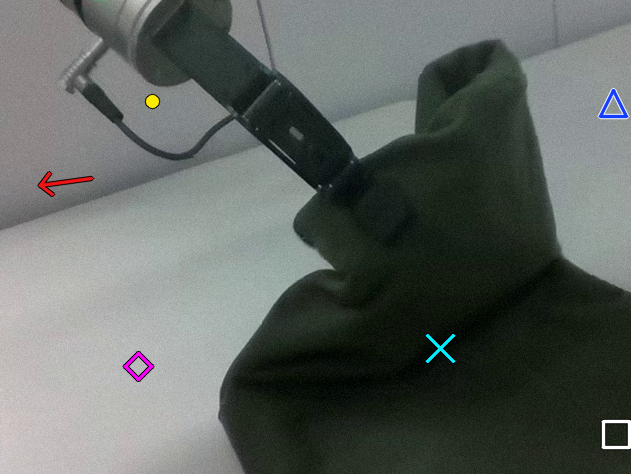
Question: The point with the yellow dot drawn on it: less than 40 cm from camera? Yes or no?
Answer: no

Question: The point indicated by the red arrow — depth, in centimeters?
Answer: 82.9

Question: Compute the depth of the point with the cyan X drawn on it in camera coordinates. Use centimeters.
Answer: 43.6

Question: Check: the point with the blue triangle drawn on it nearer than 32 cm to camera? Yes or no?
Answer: no

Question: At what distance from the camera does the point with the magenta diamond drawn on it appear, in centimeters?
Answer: 50.8

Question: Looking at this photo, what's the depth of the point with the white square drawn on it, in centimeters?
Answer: 34.8

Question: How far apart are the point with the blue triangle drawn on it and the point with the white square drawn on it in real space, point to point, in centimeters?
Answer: 48.7

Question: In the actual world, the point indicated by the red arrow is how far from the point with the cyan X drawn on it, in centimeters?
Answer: 54.1

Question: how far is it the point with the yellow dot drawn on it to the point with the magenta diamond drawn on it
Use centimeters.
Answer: 40.6

